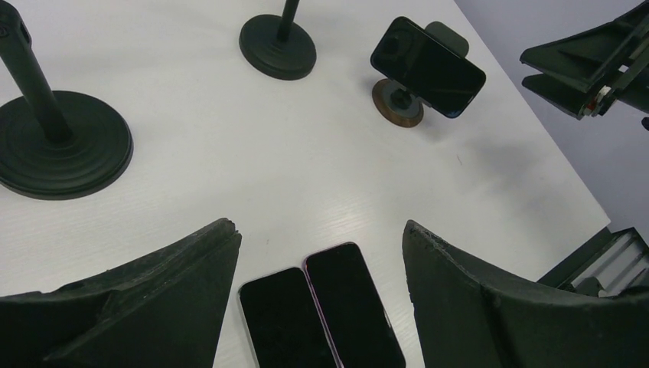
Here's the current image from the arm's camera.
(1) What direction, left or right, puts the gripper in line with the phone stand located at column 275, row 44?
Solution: Left.
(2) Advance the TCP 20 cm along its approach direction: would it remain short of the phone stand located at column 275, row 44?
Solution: Yes.
